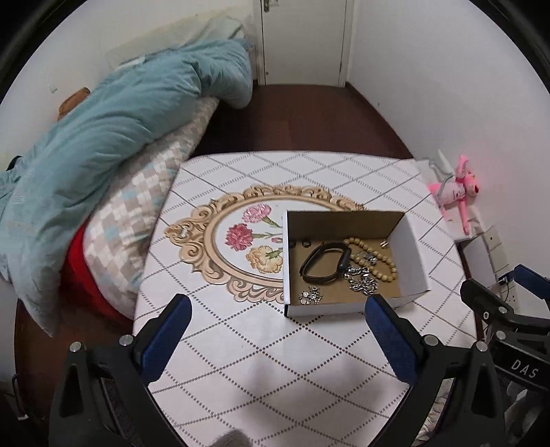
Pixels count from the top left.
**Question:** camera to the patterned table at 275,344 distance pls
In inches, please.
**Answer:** 9.6 inches.

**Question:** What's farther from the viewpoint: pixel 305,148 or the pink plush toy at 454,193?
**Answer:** Pixel 305,148.

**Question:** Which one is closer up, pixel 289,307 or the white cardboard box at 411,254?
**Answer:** Pixel 289,307.

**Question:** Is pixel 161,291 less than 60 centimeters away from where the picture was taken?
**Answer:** Yep.

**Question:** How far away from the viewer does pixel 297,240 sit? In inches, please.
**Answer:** 12.6 inches.

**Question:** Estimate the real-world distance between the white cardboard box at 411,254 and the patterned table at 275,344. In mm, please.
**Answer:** 218 millimeters.

